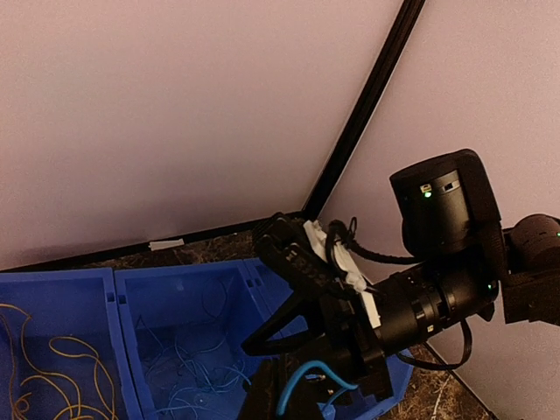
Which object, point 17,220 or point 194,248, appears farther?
point 194,248

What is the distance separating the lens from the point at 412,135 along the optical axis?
0.542 m

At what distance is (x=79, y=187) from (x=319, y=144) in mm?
460

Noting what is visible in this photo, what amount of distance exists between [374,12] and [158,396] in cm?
67.6

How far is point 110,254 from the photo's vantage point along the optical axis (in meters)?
0.435

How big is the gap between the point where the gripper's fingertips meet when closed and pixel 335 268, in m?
0.084

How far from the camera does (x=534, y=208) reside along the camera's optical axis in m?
0.376

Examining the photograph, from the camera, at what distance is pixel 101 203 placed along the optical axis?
385 mm

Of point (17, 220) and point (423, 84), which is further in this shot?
point (423, 84)

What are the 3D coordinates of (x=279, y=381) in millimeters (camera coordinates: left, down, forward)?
(-2, 50, 79)

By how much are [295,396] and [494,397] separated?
26.87 inches

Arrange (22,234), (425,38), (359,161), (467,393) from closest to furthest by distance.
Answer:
(22,234)
(467,393)
(425,38)
(359,161)

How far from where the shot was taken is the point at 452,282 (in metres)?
0.180

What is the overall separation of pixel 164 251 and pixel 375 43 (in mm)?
550

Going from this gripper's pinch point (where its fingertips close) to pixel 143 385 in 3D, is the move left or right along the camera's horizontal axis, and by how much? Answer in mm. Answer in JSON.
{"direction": "left", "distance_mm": 107}

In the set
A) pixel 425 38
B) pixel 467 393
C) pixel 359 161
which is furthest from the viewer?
pixel 359 161

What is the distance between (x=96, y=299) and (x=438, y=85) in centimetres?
63.9

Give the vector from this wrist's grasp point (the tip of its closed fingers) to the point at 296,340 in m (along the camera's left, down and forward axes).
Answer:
(-0.018, 0.057, 0.148)

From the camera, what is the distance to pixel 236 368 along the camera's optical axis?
1.141 feet

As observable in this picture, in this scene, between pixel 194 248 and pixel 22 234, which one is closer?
pixel 22 234

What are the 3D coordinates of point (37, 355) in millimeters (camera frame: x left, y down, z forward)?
(275, 168, 246)

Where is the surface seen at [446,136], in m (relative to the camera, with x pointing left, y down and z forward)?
(-0.326, -0.141, 0.487)

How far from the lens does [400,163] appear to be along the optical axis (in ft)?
1.875

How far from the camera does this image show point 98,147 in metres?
0.331

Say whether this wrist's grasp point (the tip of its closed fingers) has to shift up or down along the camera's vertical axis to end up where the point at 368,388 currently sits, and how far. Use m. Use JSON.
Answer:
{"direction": "down", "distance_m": 0.063}

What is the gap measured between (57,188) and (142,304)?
0.190 m

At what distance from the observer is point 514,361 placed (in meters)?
0.405
